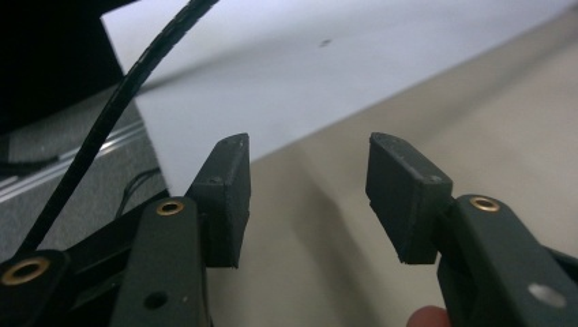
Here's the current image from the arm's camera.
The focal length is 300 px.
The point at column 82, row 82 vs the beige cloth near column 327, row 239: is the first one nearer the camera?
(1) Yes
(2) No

2

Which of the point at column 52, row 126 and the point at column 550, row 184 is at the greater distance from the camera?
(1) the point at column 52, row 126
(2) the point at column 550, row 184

1

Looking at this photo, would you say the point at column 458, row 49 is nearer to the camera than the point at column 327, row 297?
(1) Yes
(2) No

2

